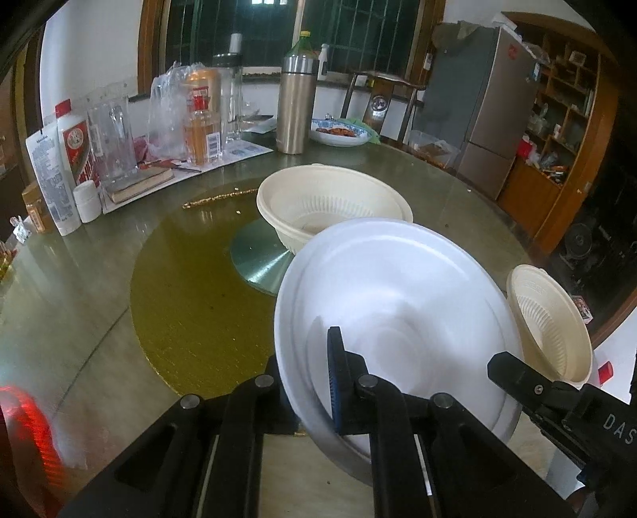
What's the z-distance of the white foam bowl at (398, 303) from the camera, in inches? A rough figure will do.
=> 6 inches.
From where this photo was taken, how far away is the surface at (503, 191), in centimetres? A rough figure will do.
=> 141 centimetres.
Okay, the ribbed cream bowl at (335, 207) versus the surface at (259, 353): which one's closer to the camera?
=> The surface at (259, 353).
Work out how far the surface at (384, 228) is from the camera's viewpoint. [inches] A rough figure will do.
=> 6 inches.
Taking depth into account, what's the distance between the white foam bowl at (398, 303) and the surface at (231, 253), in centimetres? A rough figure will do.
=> 15 centimetres.
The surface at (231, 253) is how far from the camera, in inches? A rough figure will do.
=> 9 inches.
